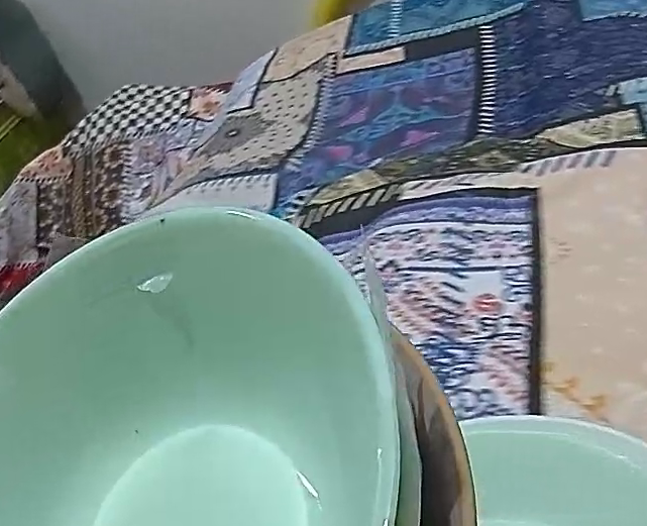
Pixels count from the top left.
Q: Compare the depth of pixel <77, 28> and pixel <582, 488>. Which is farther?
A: Pixel <77, 28> sits farther back.
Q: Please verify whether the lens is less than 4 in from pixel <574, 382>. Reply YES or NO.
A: NO
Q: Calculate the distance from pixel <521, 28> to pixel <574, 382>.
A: About 21.5 in.
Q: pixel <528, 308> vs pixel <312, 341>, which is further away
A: That's pixel <528, 308>.
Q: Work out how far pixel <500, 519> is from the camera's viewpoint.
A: It's about 7.7 in away.
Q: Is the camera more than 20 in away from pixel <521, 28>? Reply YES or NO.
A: YES
